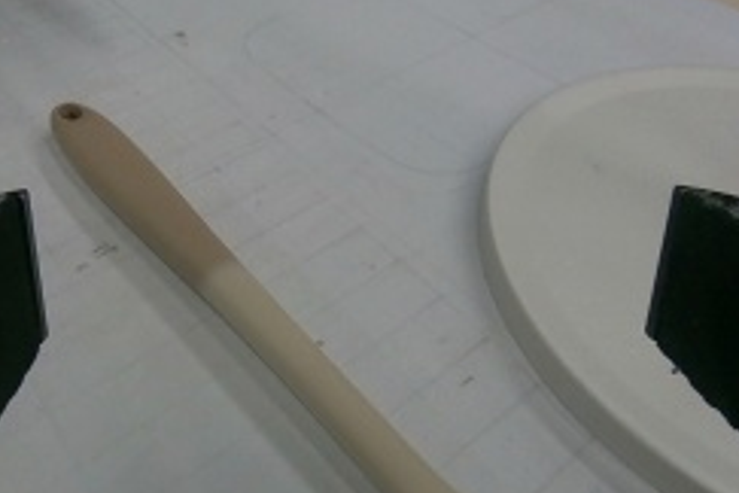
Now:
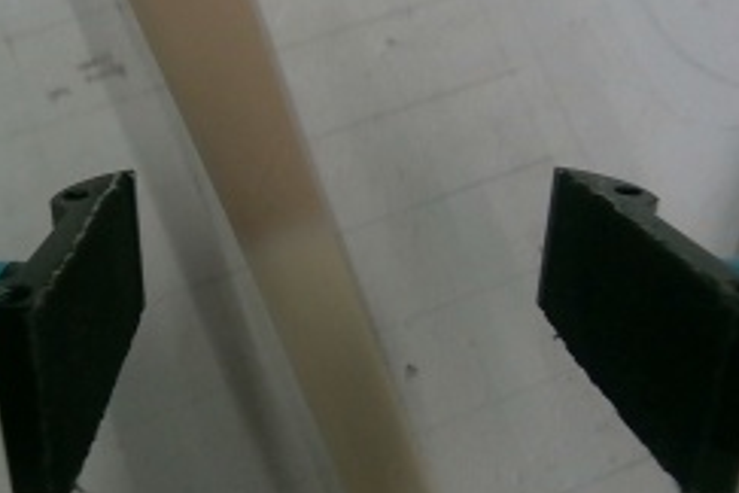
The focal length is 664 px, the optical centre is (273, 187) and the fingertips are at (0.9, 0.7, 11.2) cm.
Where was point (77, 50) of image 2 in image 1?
[88, 245]
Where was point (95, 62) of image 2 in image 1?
[100, 248]
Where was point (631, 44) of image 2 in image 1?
[383, 171]
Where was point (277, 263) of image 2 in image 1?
[219, 288]
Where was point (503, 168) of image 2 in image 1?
[337, 238]
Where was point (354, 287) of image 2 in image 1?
[272, 302]
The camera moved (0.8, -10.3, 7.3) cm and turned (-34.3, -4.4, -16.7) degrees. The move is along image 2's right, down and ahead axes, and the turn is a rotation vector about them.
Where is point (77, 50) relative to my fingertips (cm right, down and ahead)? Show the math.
Same point in image 1: (88, 245)
Lens distortion: small
Corrected for the turn = (88, 245) rotated by (34.3, 4.4, 16.7) degrees = (172, -238)
Parallax in y = -238 - 50 = -288 px
Pixels from centre = -238 - 187 = -425 px
Depth = (focal length × move down - pixels from centre × move ahead) / parallax = (664 × (-10.3) - (-425) × 7.3) / (-288) = (-6839.2 - (-3102.5)) / (-288) = -3736.7 / (-288) = 13.0 cm
Right of the camera = (x - centre x) × depth / focal length = (77 - 273) × 13.0 / 664 = -3.8 cm
Down from the camera = (y - centre y) × depth / focal length = (50 - 187) × 13.0 / 664 = -2.7 cm
From the fingertips = (right, down, depth) - fingertips = (-3.8, -2.7, 13.0) - (0.9, 0.7, 11.2) = (-4.7, -3.4, 1.8) cm
Between the fingers? no
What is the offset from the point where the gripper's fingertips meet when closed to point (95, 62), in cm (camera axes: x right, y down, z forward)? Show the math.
Same point in image 1: (100, 248)
Lens distortion: small
Corrected for the turn = (100, 248) rotated by (34.3, 4.4, 16.7) degrees = (184, -230)
Parallax in y = -230 - 62 = -292 px
Pixels from centre = -230 - 187 = -417 px
Depth = (focal length × move down - pixels from centre × move ahead) / parallax = (664 × (-10.3) - (-417) × 7.3) / (-292) = (-6839.2 - (-3044.1)) / (-292) = -3795.1 / (-292) = 13.0 cm
Right of the camera = (x - centre x) × depth / focal length = (95 - 273) × 13.0 / 664 = -3.5 cm
Down from the camera = (y - centre y) × depth / focal length = (62 - 187) × 13.0 / 664 = -2.4 cm
From the fingertips = (right, down, depth) - fingertips = (-3.5, -2.4, 13.0) - (0.9, 0.7, 11.2) = (-4.4, -3.1, 1.8) cm
Between the fingers? no
